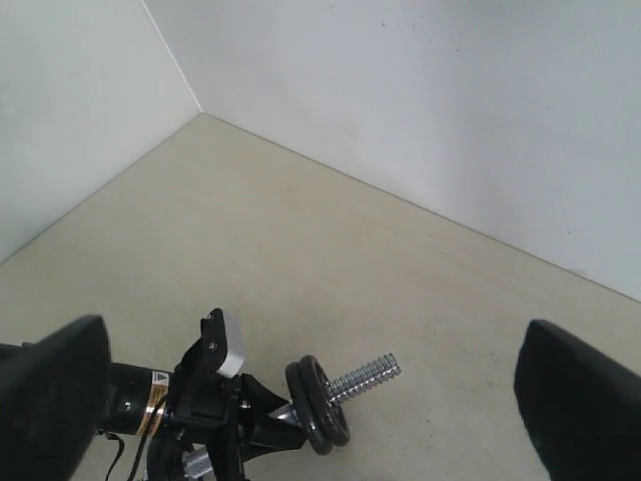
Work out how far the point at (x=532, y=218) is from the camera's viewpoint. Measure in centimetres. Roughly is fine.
57
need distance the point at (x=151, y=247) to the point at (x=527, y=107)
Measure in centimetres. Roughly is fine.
64
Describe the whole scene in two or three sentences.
A black robotic arm and gripper reach in from the lower left, at what looks like a dumbbell with black discs and a silver threaded bar. The surface beneath is plain beige, with pale walls meeting in a corner behind it. Dark, blurry shapes show at the left and right edges of the view.
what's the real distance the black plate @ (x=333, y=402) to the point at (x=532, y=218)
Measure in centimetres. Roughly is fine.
31
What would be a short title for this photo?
Robotic hand with a dumbbell
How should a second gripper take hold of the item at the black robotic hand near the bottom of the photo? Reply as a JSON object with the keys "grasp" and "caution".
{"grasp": "close around the exposed threaded end of the bar", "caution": "it may be heavy, so grip firmly and avoid hitting the other robotic hand"}
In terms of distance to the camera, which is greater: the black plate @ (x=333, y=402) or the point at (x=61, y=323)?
point at (x=61, y=323)
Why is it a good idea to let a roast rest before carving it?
Resting helps the meat keep more of its juices when it is cut.
